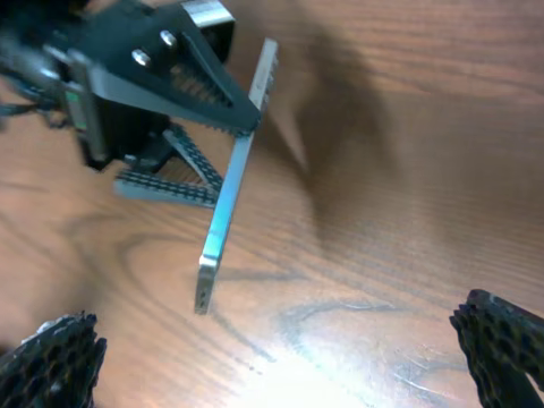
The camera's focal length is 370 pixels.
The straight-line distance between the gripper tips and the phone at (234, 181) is 3.6 in.
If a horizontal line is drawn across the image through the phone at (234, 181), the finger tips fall below it.
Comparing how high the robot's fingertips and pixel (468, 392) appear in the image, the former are higher.
